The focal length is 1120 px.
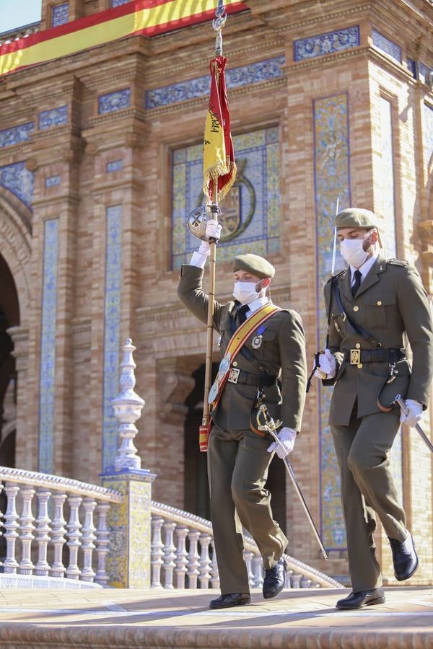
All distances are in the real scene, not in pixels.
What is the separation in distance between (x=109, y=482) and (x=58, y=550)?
3.47 ft

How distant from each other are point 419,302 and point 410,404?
52 centimetres

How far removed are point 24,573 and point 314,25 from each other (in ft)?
26.8

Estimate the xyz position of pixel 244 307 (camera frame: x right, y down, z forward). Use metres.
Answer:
(0.15, -0.09, 6.14)

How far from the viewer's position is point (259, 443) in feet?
19.0

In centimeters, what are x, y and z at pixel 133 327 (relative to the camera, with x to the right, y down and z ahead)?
(-116, 4, 1577)

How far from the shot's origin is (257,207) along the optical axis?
15.2m

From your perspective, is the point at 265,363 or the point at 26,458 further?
the point at 26,458

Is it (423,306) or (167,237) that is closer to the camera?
(423,306)

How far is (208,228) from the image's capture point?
6348 mm

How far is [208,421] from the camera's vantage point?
6094 mm

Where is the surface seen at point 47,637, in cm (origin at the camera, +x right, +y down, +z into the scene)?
(-73, 135, 481)

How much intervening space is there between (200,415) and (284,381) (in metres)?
13.8

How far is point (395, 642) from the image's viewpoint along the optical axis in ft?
12.4

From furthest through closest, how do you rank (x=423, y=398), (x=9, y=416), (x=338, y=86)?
(x=9, y=416), (x=338, y=86), (x=423, y=398)

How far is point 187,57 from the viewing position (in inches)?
626

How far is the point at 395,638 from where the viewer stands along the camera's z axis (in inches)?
150

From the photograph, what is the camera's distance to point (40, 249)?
55.8ft

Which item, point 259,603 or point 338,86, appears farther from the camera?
point 338,86

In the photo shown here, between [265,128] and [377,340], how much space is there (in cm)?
1032

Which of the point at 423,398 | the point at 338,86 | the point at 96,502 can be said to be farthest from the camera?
the point at 338,86

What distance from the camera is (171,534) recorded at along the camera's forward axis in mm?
11391

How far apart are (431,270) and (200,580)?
18.9ft
